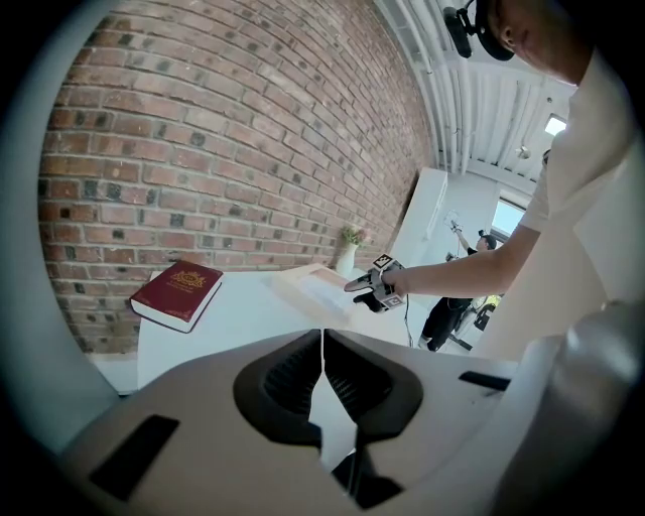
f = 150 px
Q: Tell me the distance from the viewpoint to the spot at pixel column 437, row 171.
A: 1321 millimeters.
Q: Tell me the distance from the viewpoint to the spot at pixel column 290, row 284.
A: 514 millimeters.
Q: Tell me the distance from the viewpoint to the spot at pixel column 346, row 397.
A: 79 millimeters.
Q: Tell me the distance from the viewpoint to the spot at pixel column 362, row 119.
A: 656 millimeters.
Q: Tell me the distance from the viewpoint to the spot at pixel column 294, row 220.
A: 668 millimeters.
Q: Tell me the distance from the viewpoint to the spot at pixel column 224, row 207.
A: 439 millimeters.
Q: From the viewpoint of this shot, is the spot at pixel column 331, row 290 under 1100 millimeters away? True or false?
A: True.
